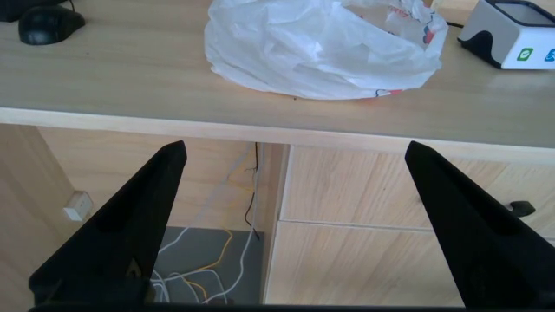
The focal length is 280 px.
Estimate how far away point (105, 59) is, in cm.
34.6
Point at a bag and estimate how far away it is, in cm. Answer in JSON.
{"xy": [321, 43], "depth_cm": 22.7}
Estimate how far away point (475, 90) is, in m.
0.35
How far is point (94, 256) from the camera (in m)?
0.07
